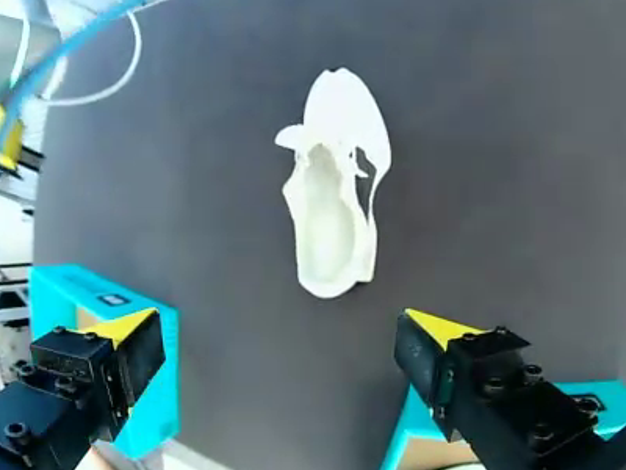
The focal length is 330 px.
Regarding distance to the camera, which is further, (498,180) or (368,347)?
(368,347)

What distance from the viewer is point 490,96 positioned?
0.379 metres

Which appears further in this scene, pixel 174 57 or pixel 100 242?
pixel 100 242

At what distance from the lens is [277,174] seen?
48.2 centimetres

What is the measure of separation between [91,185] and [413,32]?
728 millimetres

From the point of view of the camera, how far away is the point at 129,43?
23.17 inches

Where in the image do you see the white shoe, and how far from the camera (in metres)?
[332, 198], 0.366 metres

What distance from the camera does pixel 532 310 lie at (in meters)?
0.374

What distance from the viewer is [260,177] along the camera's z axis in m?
0.492

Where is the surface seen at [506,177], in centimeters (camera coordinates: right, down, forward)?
(25.8, -6.6, 38.1)

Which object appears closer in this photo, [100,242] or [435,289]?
[435,289]

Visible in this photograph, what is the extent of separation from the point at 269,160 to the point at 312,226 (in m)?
0.156

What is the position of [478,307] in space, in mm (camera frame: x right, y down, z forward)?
(221, 103, 400)

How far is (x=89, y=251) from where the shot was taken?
64.3cm

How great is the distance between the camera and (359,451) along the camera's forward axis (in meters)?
0.458

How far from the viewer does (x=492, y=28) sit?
0.366 metres

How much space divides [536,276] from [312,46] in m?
0.471

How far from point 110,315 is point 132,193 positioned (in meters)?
0.255
